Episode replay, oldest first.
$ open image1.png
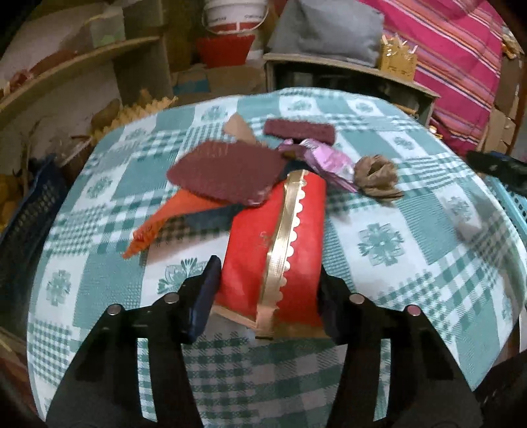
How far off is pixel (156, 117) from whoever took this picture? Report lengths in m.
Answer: 0.334
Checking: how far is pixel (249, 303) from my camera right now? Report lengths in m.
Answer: 0.099
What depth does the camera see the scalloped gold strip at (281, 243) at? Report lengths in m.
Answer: 0.100
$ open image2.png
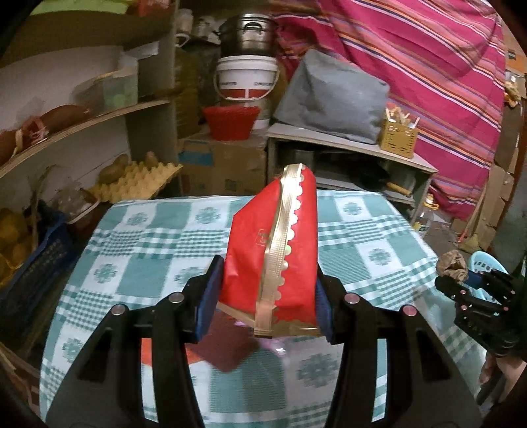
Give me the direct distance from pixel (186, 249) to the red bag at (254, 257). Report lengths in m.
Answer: 0.252
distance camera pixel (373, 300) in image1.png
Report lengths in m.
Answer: 0.119
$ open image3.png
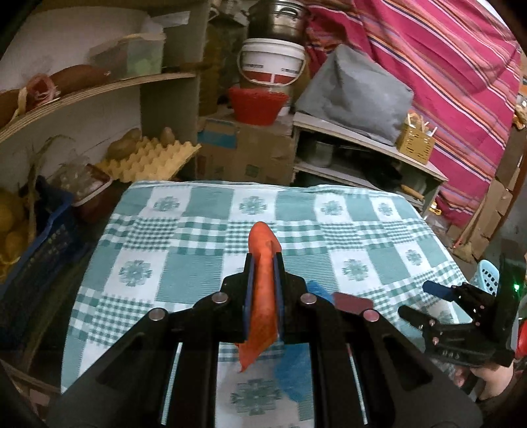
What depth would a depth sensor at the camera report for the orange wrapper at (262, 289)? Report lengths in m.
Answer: 0.095
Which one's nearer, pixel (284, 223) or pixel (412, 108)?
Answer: pixel (284, 223)
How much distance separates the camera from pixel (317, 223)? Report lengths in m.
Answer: 0.354
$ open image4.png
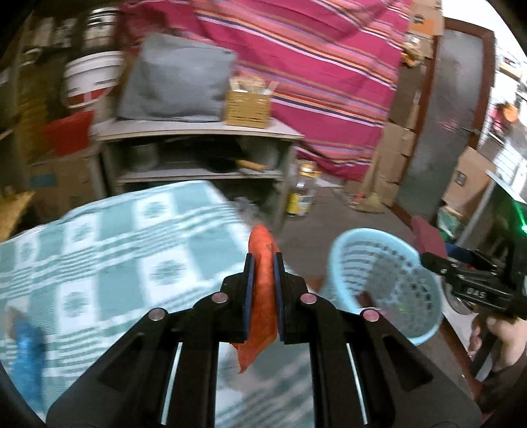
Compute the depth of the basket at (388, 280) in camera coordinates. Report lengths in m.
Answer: 0.382
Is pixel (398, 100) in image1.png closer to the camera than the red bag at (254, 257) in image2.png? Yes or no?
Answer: no
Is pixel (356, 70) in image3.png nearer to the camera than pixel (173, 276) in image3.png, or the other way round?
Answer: pixel (173, 276) in image3.png
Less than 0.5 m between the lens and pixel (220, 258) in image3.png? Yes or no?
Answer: yes
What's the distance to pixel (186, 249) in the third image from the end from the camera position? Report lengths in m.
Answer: 0.316
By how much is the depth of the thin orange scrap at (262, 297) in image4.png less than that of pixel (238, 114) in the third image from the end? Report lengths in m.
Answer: 0.596
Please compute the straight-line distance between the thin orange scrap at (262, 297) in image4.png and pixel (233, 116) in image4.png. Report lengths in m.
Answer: 0.696
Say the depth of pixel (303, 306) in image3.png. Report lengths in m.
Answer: 0.069
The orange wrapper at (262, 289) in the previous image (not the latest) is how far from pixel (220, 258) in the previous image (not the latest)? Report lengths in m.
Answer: 0.186
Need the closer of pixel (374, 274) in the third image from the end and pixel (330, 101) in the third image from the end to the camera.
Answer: pixel (374, 274) in the third image from the end
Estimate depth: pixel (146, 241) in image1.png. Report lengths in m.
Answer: 0.140
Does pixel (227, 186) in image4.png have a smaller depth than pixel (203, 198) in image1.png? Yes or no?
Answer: no
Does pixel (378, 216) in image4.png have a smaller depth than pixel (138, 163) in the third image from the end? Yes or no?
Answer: no
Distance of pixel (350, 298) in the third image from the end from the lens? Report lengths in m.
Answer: 0.073
